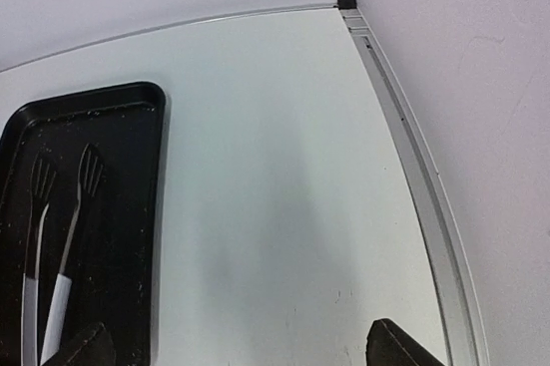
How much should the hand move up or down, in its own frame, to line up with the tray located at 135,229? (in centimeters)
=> down by 11.2 centimeters
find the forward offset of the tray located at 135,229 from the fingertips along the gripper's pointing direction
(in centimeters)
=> 21.0 centimeters
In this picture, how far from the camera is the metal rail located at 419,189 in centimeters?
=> 32.3 centimeters
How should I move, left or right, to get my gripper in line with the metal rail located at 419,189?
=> right
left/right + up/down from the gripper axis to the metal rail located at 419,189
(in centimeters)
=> right by 18.6 centimeters and down by 7.4 centimeters
